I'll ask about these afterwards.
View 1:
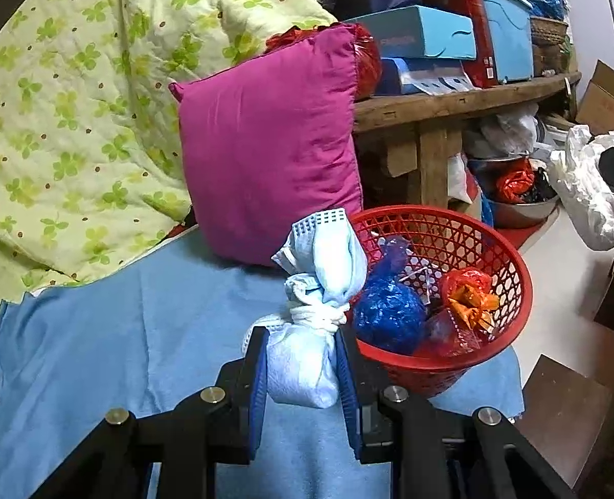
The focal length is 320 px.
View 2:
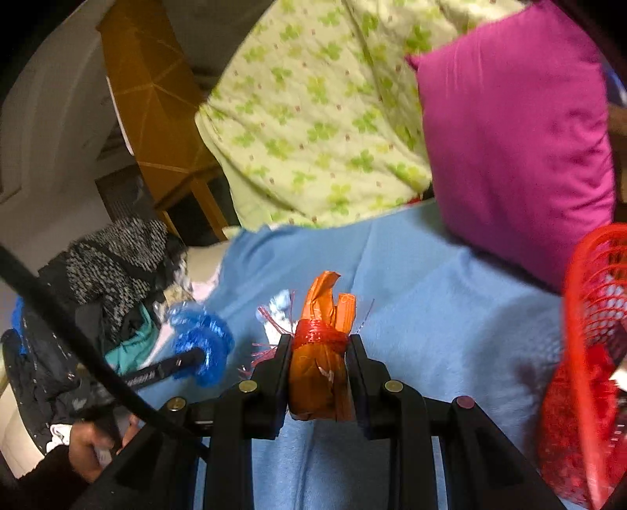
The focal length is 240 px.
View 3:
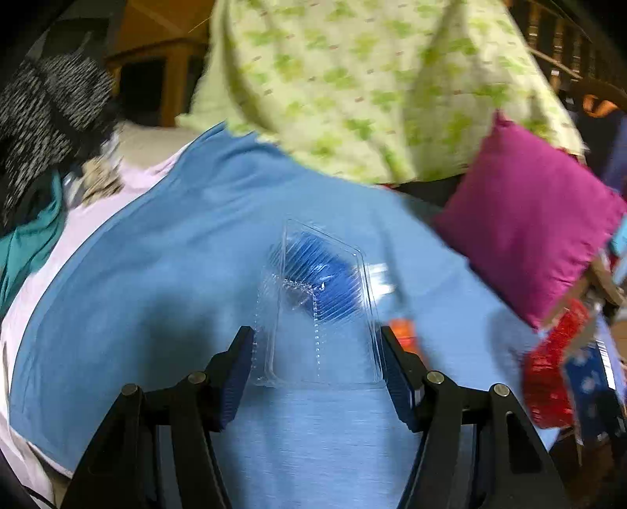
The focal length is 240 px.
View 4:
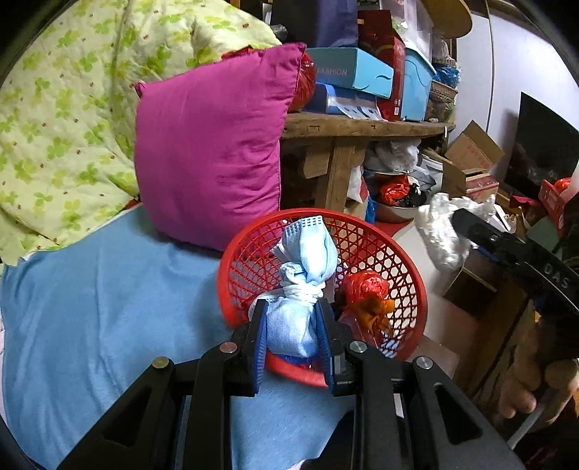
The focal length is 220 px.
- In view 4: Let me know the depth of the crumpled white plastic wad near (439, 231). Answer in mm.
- ~125 millimeters
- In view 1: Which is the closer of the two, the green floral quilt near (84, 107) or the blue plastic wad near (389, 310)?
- the blue plastic wad
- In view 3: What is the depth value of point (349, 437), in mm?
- ~180 millimeters
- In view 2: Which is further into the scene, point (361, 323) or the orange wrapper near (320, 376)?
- point (361, 323)
